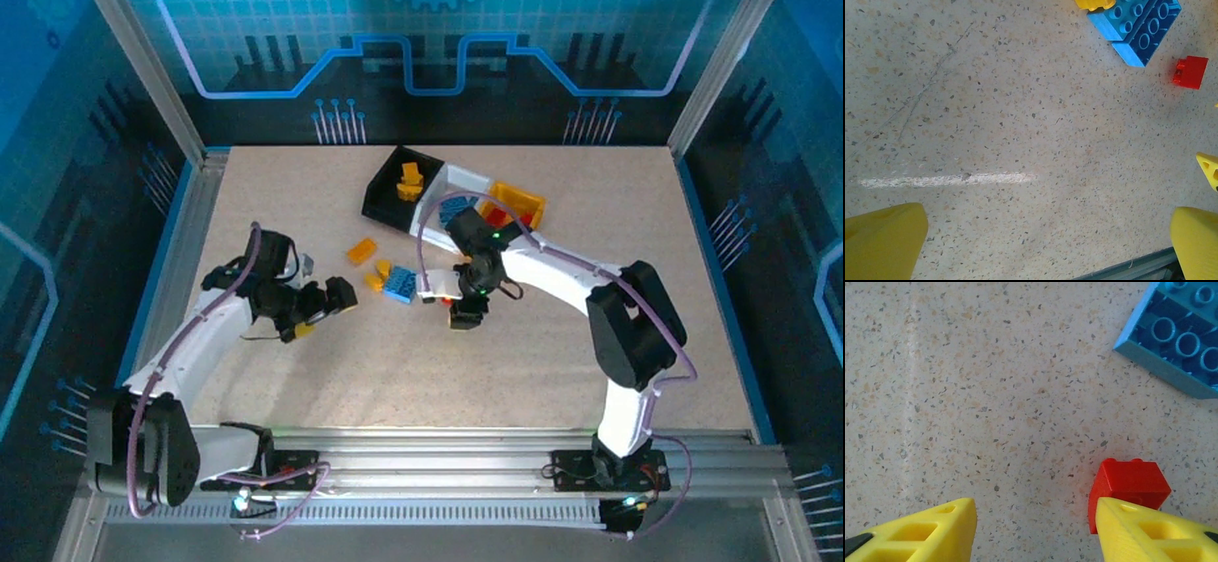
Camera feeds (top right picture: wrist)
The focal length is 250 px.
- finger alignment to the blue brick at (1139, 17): Right: 74 mm, up: 62 mm
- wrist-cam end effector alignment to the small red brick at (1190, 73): Right: 148 mm, up: 8 mm
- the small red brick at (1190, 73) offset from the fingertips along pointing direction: 189 mm
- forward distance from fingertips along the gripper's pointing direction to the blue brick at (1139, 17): 153 mm
